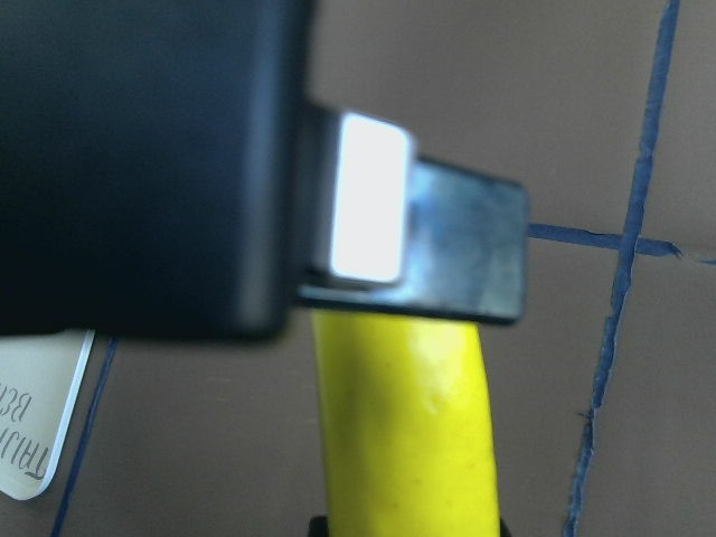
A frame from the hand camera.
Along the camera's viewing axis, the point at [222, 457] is 40.8 cm out.
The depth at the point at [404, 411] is 10.4 cm.
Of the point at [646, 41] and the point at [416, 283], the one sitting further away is the point at [646, 41].
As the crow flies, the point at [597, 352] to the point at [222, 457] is 28.8 cm.
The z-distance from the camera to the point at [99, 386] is 47.2 cm.
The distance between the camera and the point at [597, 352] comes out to 32.1 cm.
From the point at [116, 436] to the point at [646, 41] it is 51.6 cm.
